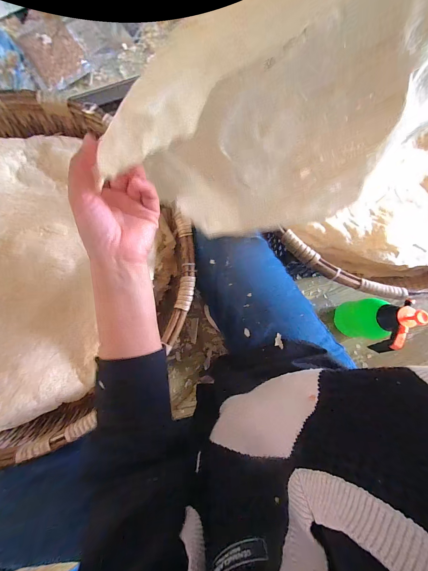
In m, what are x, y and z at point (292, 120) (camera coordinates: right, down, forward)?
(0.083, -0.174, 0.267)

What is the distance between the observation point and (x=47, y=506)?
0.361m

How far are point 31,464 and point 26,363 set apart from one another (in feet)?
0.559

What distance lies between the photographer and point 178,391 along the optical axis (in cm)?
85.0

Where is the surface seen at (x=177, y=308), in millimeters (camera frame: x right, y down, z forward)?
(-68, 42, 470)

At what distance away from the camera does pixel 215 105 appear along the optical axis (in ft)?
0.758

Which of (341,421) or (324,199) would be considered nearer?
(341,421)

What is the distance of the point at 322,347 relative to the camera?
455 mm

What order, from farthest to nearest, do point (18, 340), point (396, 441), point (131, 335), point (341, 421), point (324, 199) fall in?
point (18, 340)
point (324, 199)
point (131, 335)
point (341, 421)
point (396, 441)

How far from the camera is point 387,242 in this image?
0.513 metres

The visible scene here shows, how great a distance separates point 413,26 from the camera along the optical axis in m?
0.203

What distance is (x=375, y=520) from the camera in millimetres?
154

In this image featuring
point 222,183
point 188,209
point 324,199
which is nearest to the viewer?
point 222,183

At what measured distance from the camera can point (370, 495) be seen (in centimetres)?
16.7

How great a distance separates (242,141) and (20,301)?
53.0cm

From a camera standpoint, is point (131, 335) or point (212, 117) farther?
point (131, 335)

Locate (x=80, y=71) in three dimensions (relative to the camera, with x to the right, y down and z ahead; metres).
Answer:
(-0.298, -0.477, 0.564)

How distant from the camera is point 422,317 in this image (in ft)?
1.905

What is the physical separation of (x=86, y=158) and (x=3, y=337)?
46.6cm

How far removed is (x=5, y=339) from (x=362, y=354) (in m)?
1.019

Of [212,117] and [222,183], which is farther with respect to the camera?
[222,183]

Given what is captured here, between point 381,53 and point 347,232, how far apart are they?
34.3 centimetres

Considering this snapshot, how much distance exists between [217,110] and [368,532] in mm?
333
